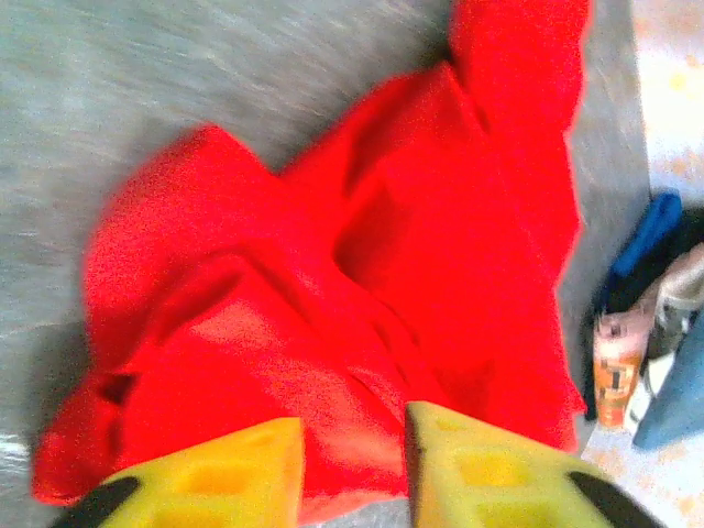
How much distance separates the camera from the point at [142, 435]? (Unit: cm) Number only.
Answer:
13.6
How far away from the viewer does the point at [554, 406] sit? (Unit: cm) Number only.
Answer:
18.2
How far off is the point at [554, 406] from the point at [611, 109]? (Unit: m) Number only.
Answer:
0.358
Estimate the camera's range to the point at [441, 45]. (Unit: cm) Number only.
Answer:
23.5
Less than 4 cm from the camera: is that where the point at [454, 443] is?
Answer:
no
